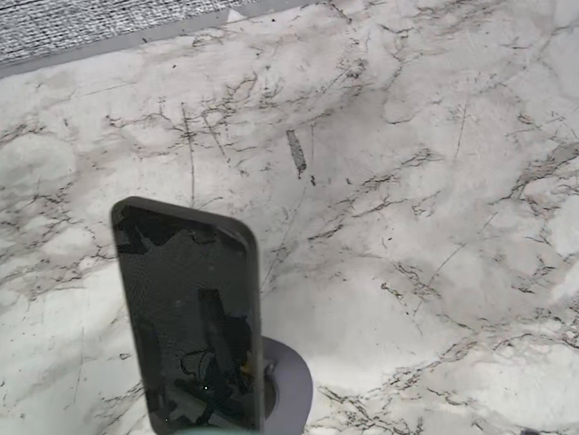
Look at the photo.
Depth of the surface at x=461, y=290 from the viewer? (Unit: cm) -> 29.6
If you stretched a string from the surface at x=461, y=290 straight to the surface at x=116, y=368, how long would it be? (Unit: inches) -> 10.8
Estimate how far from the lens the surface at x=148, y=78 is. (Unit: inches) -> 17.0
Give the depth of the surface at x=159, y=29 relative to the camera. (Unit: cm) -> 44.3
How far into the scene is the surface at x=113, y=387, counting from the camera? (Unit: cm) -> 34.5
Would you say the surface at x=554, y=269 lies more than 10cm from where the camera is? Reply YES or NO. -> YES
